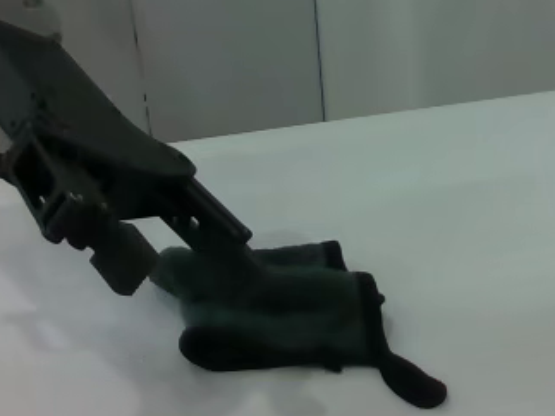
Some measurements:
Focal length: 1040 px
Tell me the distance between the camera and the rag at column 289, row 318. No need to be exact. The rag at column 289, row 318 sits about 49 cm away.
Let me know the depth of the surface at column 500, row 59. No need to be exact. Close to 131 cm.
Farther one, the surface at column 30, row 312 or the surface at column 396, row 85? The surface at column 396, row 85 is deeper.
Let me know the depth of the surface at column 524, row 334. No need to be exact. Close to 48 cm.
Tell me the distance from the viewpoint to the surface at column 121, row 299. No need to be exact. Around 54 cm.
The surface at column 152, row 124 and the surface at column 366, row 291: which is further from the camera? The surface at column 152, row 124 is further away.
